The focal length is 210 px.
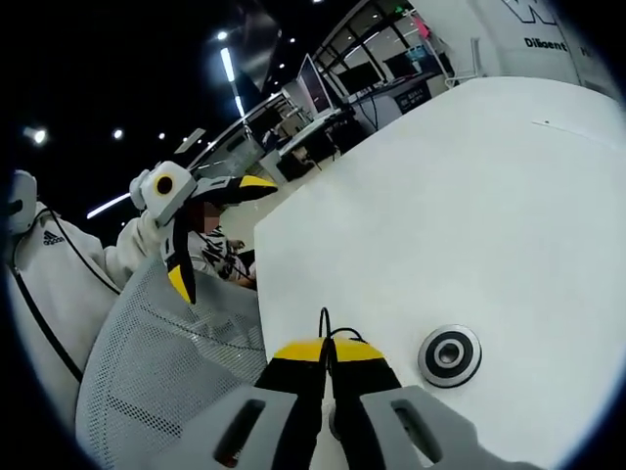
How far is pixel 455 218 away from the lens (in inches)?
7.29

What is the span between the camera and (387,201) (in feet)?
0.923

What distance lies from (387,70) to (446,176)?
418.3cm

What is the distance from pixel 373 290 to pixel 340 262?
66 millimetres

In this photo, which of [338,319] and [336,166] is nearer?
[338,319]

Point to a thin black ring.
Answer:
[325, 319]

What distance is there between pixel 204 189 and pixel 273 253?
17.9 cm

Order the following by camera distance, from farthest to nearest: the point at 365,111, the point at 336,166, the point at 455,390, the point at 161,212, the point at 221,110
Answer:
the point at 221,110 → the point at 365,111 → the point at 336,166 → the point at 161,212 → the point at 455,390

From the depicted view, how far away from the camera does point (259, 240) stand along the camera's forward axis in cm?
46.9

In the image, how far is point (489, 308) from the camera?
0.108m

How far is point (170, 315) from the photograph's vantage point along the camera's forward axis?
0.622ft

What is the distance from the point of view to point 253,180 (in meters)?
0.235

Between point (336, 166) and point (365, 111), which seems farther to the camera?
point (365, 111)

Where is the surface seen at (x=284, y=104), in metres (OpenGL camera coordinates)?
(-1.018, 3.642, -4.586)

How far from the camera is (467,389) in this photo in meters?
0.081

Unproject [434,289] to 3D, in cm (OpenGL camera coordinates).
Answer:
(9.3, -4.0, -15.1)

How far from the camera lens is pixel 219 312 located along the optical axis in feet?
0.806

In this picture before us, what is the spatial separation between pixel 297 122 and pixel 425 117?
14.580 feet
